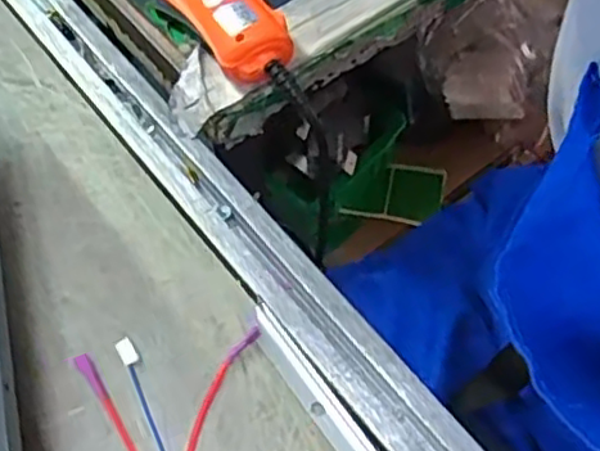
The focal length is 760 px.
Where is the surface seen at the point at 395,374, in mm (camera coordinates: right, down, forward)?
(52, 83, 422)

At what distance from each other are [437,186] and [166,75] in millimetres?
484

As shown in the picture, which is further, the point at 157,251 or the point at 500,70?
the point at 500,70

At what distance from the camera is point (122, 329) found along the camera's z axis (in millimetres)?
433

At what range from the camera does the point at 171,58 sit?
52.6 centimetres

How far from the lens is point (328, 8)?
536mm

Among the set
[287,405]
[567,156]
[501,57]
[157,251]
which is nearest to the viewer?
[567,156]

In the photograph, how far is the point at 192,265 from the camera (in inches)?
17.93

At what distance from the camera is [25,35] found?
0.558 m

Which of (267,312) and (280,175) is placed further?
(280,175)

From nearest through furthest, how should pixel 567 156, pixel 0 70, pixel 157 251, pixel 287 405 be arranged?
pixel 567 156, pixel 287 405, pixel 157 251, pixel 0 70

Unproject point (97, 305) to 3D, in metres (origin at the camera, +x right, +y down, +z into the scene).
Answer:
(-0.121, 0.047, 0.440)

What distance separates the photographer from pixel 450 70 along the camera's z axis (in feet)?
2.994

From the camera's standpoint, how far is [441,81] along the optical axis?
0.914 metres

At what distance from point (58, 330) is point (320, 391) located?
0.511ft

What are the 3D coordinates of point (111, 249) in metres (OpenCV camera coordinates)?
(-0.117, 0.015, 0.460)

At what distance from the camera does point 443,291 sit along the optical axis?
53.0 centimetres

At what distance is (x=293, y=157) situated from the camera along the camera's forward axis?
2.801ft

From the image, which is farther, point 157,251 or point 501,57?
point 501,57

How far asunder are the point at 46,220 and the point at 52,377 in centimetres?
10.8

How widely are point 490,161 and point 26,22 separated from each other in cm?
59.4

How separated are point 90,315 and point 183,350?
0.196 ft

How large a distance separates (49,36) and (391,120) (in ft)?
1.473
